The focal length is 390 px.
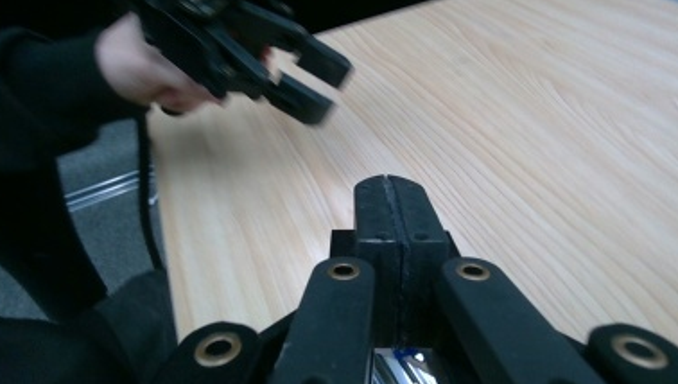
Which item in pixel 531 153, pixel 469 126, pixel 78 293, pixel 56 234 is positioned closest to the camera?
pixel 531 153

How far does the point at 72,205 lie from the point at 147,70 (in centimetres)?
125.0

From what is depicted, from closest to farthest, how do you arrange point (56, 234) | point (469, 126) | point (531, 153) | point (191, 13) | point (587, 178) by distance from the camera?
point (191, 13) < point (587, 178) < point (531, 153) < point (469, 126) < point (56, 234)

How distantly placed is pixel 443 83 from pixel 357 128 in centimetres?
10.5

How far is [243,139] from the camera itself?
0.35 m

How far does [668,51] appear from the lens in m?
0.37

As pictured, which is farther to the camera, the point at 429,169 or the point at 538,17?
the point at 538,17

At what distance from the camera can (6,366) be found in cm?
23.3

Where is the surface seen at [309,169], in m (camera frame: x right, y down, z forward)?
(-0.023, -0.018, 0.316)

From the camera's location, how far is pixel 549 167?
0.28m

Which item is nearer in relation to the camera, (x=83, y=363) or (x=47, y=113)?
(x=83, y=363)

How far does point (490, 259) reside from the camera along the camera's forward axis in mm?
240

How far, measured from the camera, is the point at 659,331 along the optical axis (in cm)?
19.9

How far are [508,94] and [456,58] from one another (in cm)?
8.2

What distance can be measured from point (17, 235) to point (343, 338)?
17.24 inches

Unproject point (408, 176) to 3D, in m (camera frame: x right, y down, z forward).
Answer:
(0.053, -0.012, 0.297)

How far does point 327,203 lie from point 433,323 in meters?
0.21

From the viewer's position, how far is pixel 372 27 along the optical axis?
0.48 m

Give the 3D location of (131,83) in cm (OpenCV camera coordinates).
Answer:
(-13.9, -7.3, 26.5)

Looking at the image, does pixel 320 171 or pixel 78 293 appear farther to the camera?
pixel 78 293

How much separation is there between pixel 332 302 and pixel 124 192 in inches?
55.07

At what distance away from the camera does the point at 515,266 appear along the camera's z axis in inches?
9.24

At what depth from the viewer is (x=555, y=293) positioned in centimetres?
22.0
